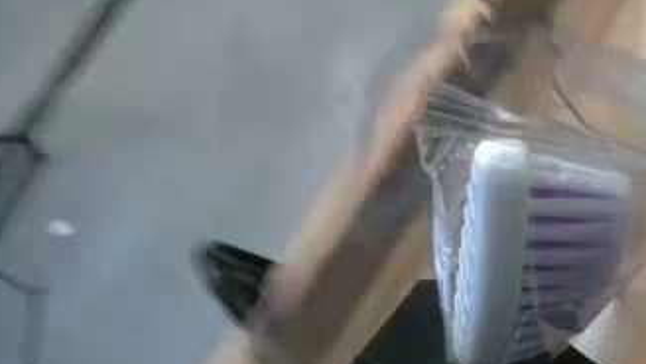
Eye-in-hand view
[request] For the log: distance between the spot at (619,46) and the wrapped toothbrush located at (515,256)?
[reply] approx. 252 mm
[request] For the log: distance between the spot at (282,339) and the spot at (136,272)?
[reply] approx. 1219 mm
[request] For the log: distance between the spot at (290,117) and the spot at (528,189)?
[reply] approx. 1347 mm
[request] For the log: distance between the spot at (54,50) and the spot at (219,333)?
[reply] approx. 942 mm
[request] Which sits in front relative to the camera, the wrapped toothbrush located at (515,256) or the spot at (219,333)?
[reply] the wrapped toothbrush located at (515,256)
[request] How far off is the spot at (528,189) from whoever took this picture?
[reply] approx. 62 mm
